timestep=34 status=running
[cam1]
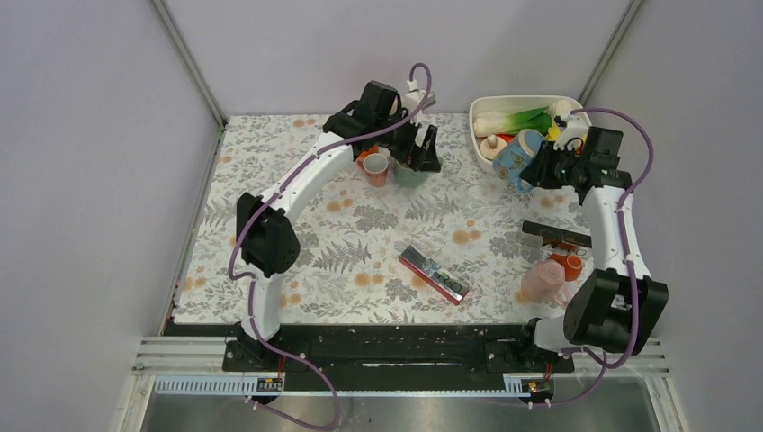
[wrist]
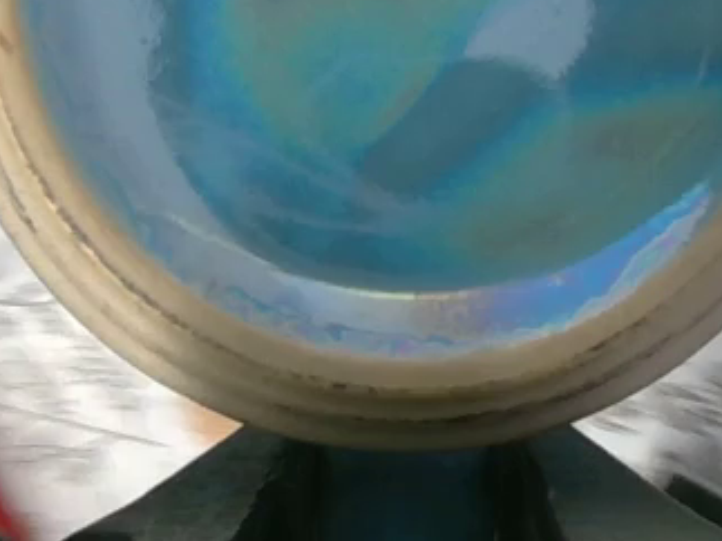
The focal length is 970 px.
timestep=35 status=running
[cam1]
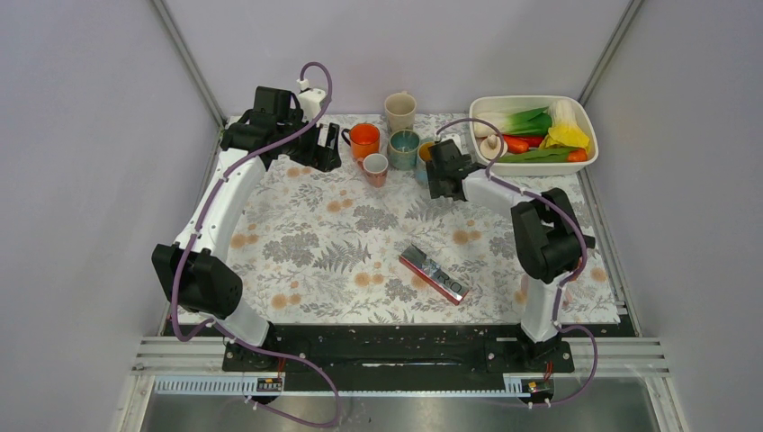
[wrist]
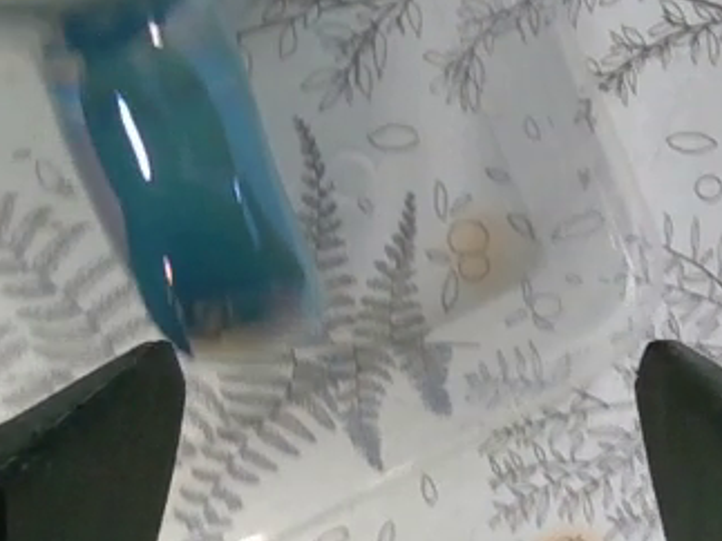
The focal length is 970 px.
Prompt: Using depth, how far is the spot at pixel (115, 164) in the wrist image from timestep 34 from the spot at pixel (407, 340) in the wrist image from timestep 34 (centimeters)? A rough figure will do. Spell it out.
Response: three centimetres

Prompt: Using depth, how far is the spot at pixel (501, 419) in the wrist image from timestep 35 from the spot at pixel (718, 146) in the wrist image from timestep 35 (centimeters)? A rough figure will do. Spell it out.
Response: eight centimetres

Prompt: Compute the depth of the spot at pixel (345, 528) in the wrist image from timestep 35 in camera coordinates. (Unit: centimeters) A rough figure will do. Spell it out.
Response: twenty-two centimetres

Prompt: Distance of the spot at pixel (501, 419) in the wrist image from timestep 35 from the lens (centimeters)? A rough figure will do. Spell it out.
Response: twenty-two centimetres

